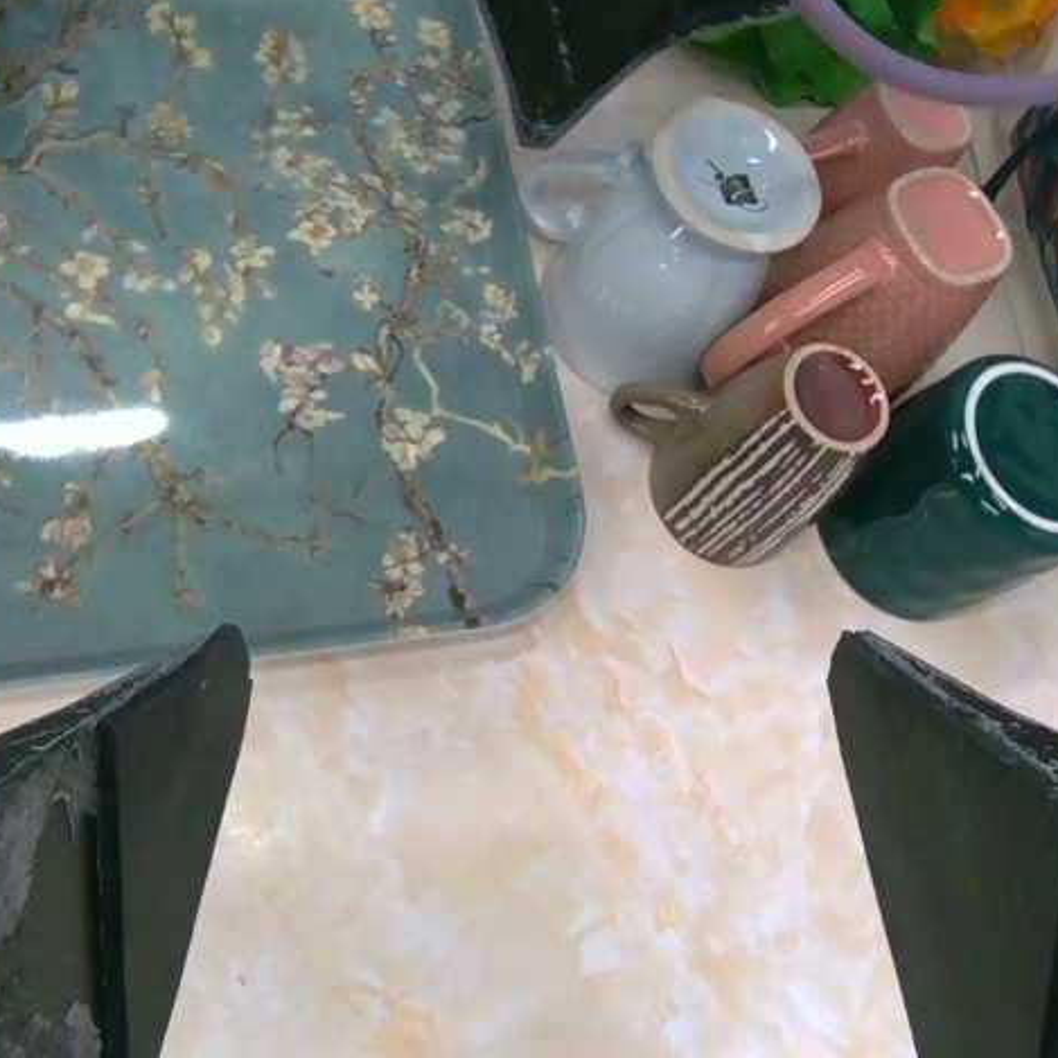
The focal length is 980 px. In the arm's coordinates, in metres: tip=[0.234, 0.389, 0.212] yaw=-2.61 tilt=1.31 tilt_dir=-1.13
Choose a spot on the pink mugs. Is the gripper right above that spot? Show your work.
Pink mugs: at (874, 269)
Where the gripper would land: (352, 818)
Offset right in the picture ≈ 0.156 m
Offset up in the picture ≈ 0.186 m
Picture right, in the arm's axes = (cos(yaw), sin(yaw)) = (cos(-2.61), sin(-2.61)) = (-0.862, -0.507)
Picture up, in the arm's axes = (-sin(yaw), cos(yaw)) = (0.507, -0.862)
Move = offset right × picture right + offset up × picture up = 0.156 × (-0.862, -0.507) + 0.186 × (0.507, -0.862) = (-0.040, -0.239) m
New position = tip + move = (0.234, 0.389) + (-0.040, -0.239) = (0.194, 0.150) m
Distance to move = √((-0.040)² + (-0.239)²) = 0.242 m
Lined up (within 0.02 m)? 0.242 ≥ 0.02, so no
